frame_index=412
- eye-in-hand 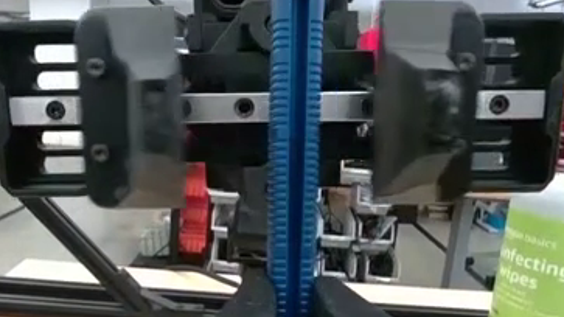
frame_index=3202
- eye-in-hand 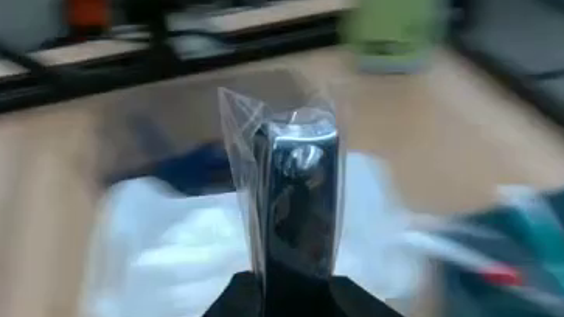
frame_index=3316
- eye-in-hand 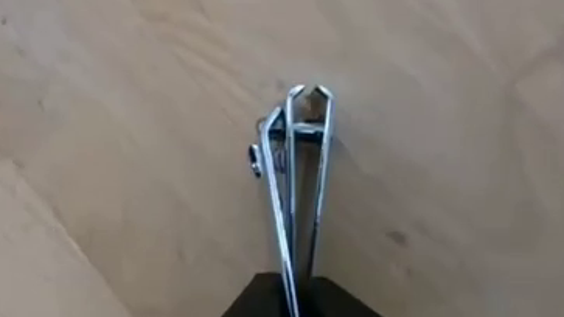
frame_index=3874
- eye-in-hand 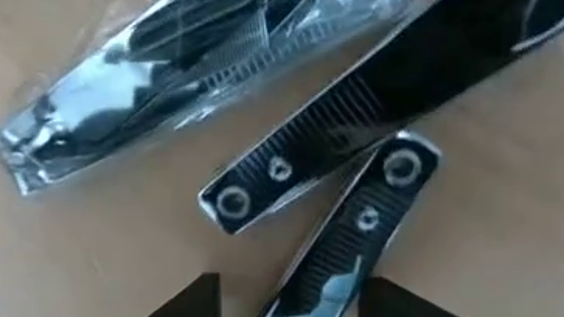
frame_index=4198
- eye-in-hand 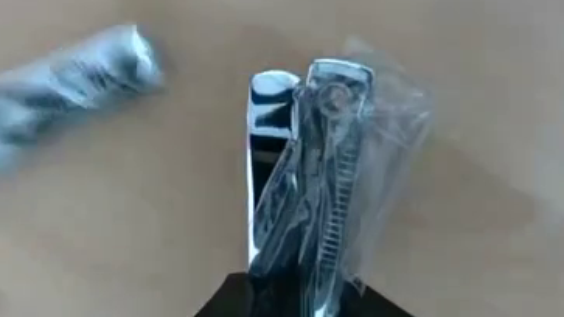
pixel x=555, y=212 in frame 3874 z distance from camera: 9.6 centimetres.
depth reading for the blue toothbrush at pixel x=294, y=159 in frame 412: 9.9 centimetres.
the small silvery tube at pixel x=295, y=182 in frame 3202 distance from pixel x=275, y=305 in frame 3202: 2.4 centimetres.
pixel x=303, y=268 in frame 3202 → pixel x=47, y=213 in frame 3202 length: 45.2 centimetres.
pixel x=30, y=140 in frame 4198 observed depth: 10.0 centimetres.
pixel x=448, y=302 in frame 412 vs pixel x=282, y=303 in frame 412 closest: Pixel x=282, y=303 in frame 412.
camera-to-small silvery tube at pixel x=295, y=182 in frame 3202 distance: 9.4 centimetres.
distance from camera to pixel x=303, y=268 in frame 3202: 9.6 centimetres.
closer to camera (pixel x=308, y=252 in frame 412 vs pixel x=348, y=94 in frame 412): Pixel x=308, y=252 in frame 412.
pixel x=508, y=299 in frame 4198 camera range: 10.9 centimetres.
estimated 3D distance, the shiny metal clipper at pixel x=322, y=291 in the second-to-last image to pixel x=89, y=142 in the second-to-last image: 5.3 centimetres.
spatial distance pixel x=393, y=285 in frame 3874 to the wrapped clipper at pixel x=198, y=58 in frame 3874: 5.6 centimetres.
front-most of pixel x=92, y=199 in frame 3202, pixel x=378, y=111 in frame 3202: Pixel x=92, y=199 in frame 3202.
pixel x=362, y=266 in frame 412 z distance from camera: 222.8 centimetres.
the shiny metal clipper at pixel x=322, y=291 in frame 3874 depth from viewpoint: 9.7 centimetres.
